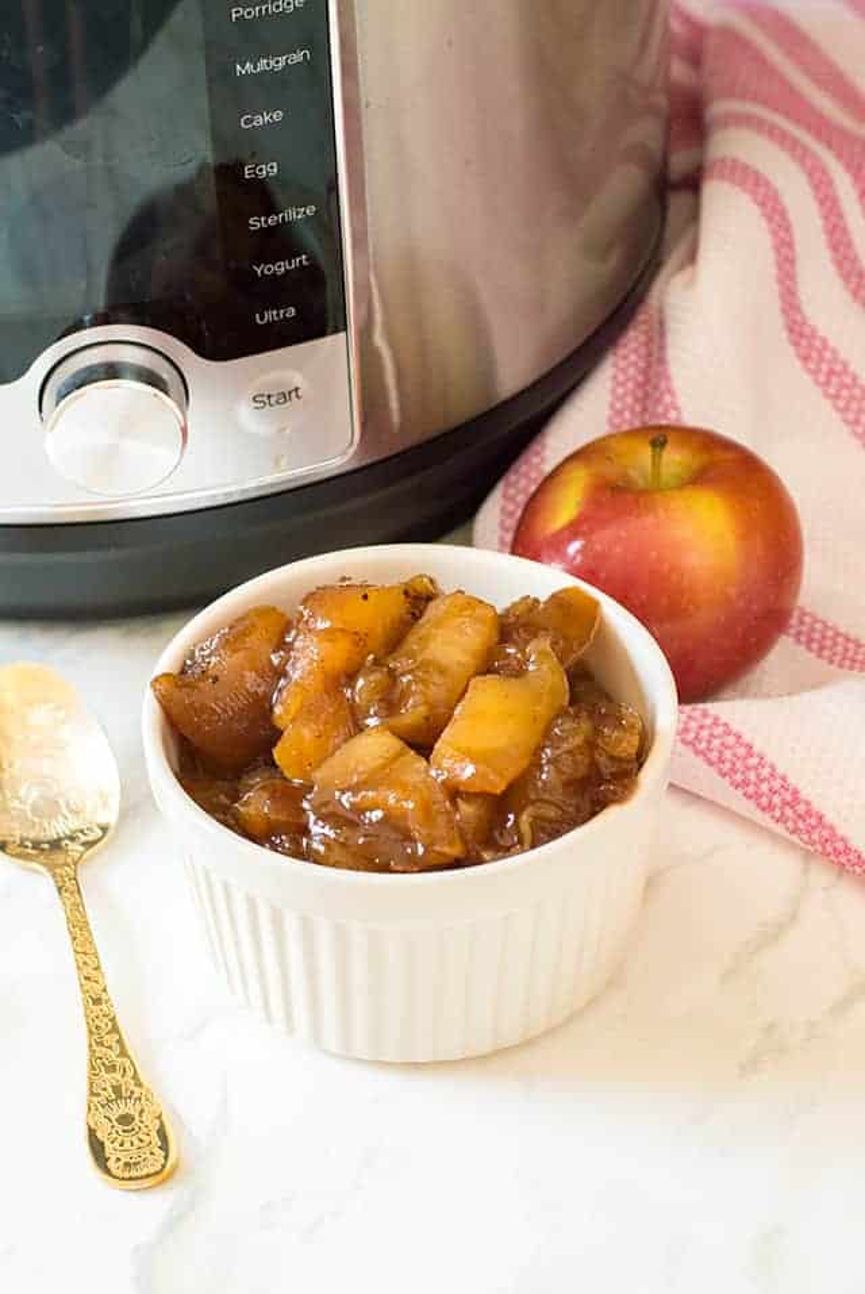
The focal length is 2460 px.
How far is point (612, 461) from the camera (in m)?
0.587
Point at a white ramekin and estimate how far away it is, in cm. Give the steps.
Position in the image: (427, 921)
Endpoints: (273, 1022), (646, 633)
Size in pixels = sqrt((646 - 273)^2 + (1022 - 633)^2) = 539 px
Real size: about 10.4 cm
Distance = focal length * real size / size in pixels = 2460 * 10.4 / 539 = 47.5 cm
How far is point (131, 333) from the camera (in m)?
0.523
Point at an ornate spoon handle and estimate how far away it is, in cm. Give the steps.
Position in the image: (114, 1068)
Endpoints: (62, 866), (143, 1187)
Size in pixels = sqrt((143 - 62)^2 + (1187 - 866)^2) = 331 px
Real size: about 6.4 cm
Distance = focal length * real size / size in pixels = 2460 * 6.4 / 331 = 47.6 cm
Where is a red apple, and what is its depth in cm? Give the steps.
Position in the image: (677, 544)
Endpoints: (561, 463), (785, 625)
Size in pixels = sqrt((785 - 561)^2 + (625 - 463)^2) = 276 px
Real size: about 6.5 cm
Distance = focal length * real size / size in pixels = 2460 * 6.5 / 276 = 57.9 cm
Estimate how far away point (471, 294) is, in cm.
56.2
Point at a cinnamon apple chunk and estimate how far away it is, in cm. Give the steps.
Position in the image: (229, 690)
Endpoints: (203, 756), (261, 607)
Size in pixels = sqrt((261 - 203)^2 + (756 - 607)^2) = 160 px
Real size: about 3.2 cm
Distance = focal length * real size / size in pixels = 2460 * 3.2 / 160 = 49.2 cm
